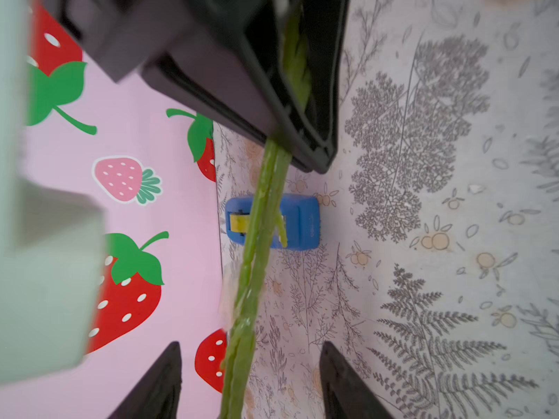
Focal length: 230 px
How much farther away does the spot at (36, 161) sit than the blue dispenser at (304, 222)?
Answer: 3.9 centimeters
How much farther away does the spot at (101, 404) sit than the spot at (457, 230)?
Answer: 14.6 centimeters
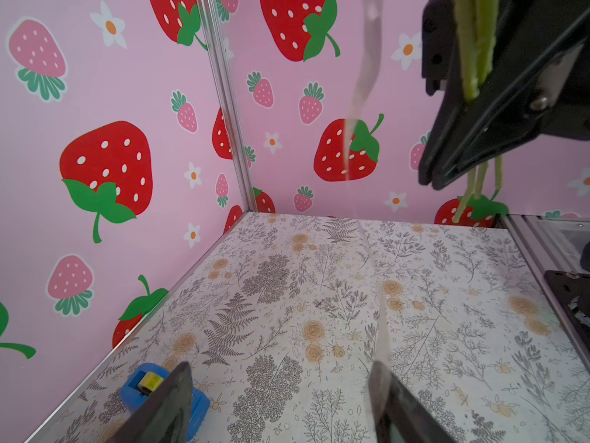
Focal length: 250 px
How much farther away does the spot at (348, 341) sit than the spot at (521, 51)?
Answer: 30.2 centimeters
